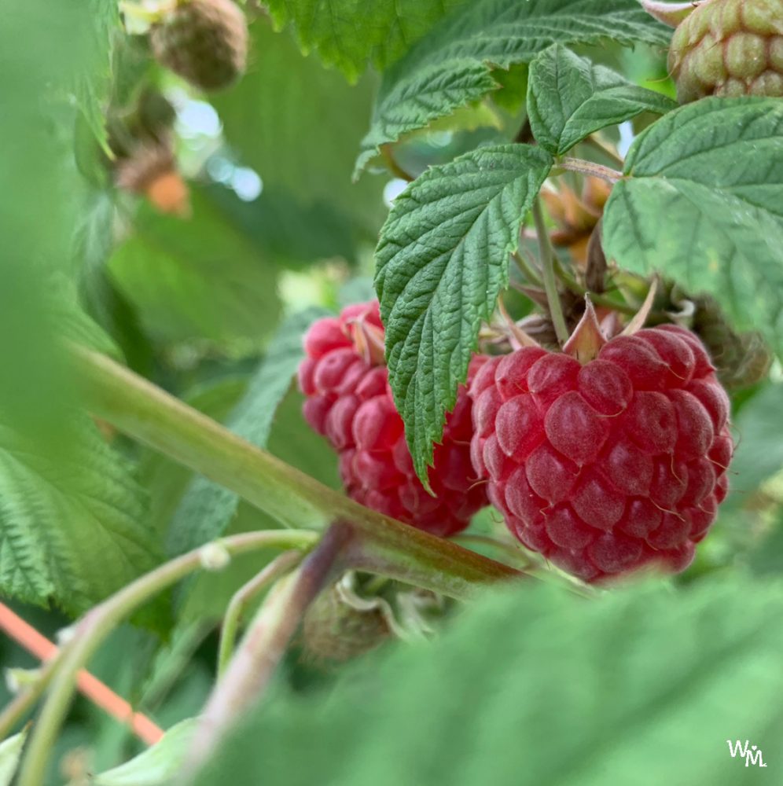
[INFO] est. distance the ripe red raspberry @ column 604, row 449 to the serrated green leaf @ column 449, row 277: 2.0 cm
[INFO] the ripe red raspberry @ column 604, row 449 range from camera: 11.6 cm
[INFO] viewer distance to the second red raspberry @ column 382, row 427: 13.4 cm
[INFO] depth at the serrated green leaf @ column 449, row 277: 11.0 cm
